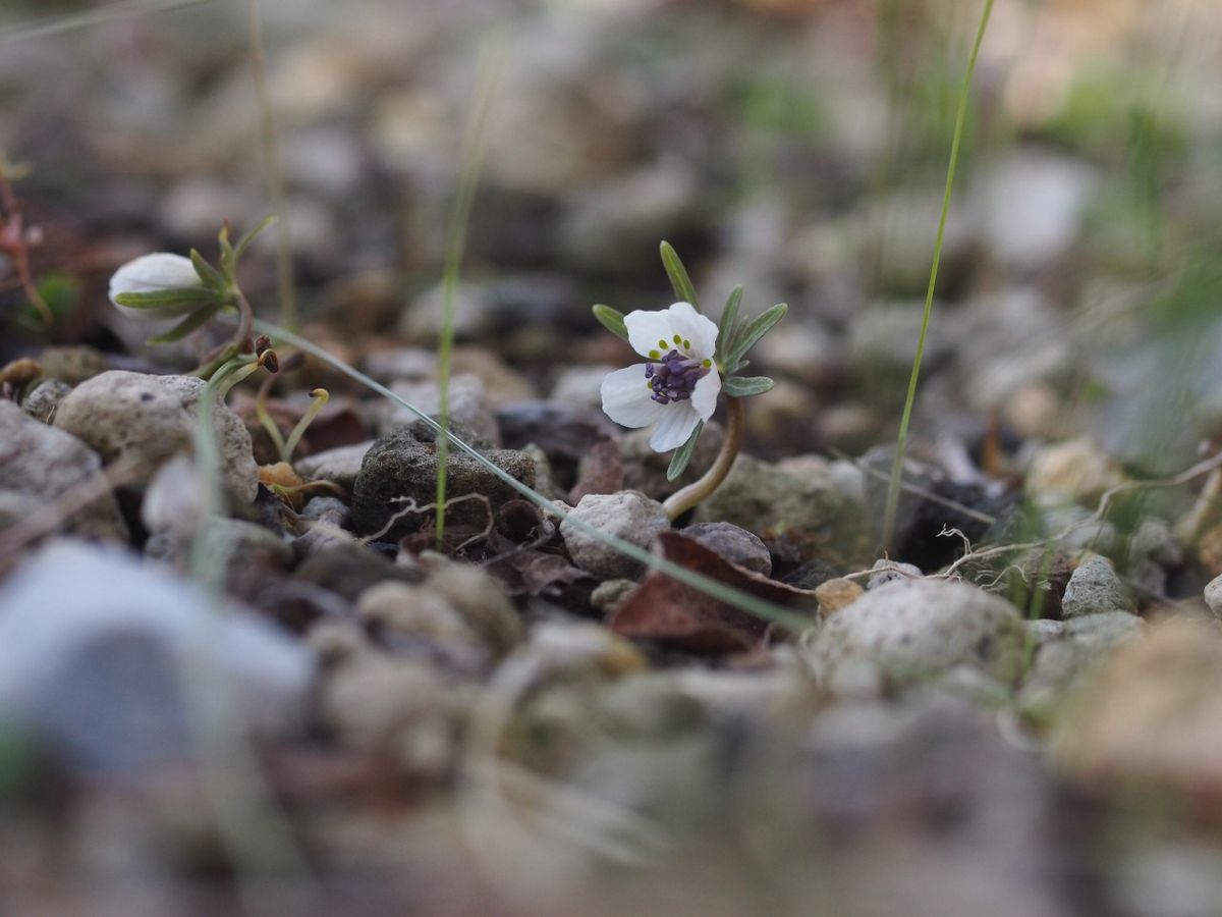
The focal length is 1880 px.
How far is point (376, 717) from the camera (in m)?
0.196
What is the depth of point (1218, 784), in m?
0.189
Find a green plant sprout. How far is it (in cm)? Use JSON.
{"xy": [684, 377], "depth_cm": 26.0}
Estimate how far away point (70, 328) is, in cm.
31.9
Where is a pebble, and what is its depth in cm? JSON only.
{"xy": [921, 634], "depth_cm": 22.0}
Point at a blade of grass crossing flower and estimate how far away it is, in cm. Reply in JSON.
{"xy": [548, 505], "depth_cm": 23.9}
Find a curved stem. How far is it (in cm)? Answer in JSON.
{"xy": [716, 467], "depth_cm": 26.6}
